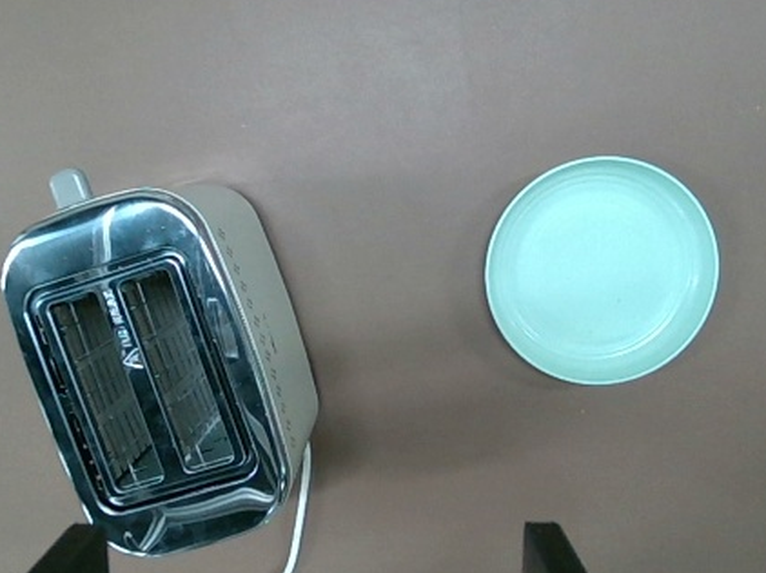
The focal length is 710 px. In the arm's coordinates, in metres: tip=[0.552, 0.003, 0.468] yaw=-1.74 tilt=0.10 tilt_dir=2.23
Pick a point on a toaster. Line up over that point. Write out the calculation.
Toaster: at (160, 365)
Spot straight below the gripper: (389, 252)
Error right in the picture ≈ -0.152 m
Error up in the picture ≈ -0.051 m
Picture right, in the arm's axes = (cos(yaw), sin(yaw)) = (cos(-1.74), sin(-1.74)) = (-0.168, -0.986)
Picture up, in the arm's axes = (-sin(yaw), cos(yaw)) = (0.986, -0.168)
Move = error right × picture right + error up × picture up = -0.152 × (-0.168, -0.986) + (-0.051) × (0.986, -0.168) = (-0.025, 0.158) m
Goal = tip + move = (0.552, 0.003) + (-0.025, 0.158) = (0.527, 0.161) m
Distance to move = √((-0.025)² + 0.158²) = 0.160 m
Lined up already (within 0.02 m)? 0.160 ≥ 0.02, so no
